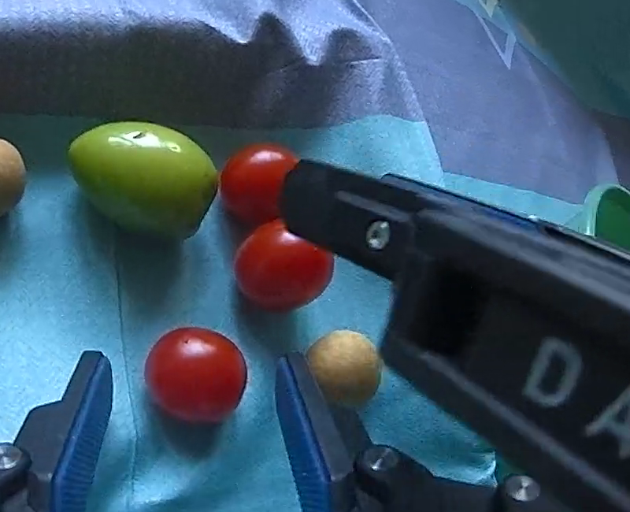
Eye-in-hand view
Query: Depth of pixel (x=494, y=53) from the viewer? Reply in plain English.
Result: Maybe 34.3 centimeters.
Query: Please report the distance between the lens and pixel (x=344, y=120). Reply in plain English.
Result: Around 18.3 centimeters.
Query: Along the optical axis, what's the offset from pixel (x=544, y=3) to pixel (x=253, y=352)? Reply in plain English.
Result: My estimate is -32.9 centimeters.
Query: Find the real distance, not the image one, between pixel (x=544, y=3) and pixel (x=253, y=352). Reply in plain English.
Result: roughly 55.9 centimeters
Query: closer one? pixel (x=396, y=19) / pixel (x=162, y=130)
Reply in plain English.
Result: Pixel (x=162, y=130), I think.
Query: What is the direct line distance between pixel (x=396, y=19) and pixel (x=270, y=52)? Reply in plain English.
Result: I get 14.8 centimeters.
